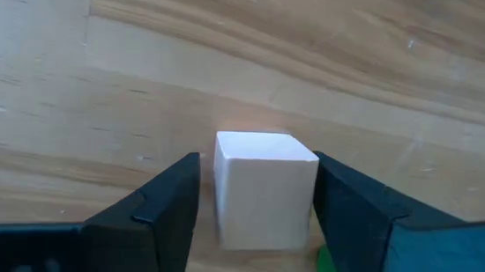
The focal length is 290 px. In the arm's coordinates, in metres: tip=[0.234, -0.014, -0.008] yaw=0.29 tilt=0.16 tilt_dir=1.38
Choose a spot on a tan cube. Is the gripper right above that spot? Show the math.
Tan cube: at (264, 197)
Where the gripper would land: (258, 162)
Error right in the image ≈ -0.002 m
Error up in the image ≈ -0.002 m
Image right, in the arm's axes = (cos(yaw), sin(yaw)) = (cos(0.29), sin(0.29)) = (0.958, 0.286)
Image up, in the arm's axes = (-sin(yaw), cos(yaw)) = (-0.286, 0.958)
Move = error right · image right + error up · image up = -0.002 · (0.958, 0.286) + (-0.002) · (-0.286, 0.958) = (-0.001, -0.002) m
Goal = tip + move = (0.234, -0.014) + (-0.001, -0.002) = (0.233, -0.016) m
Distance to move = √((-0.001)² + (-0.002)²) = 0.002 m
Lined up (within 0.02 m)? 0.002 < 0.02, so yes
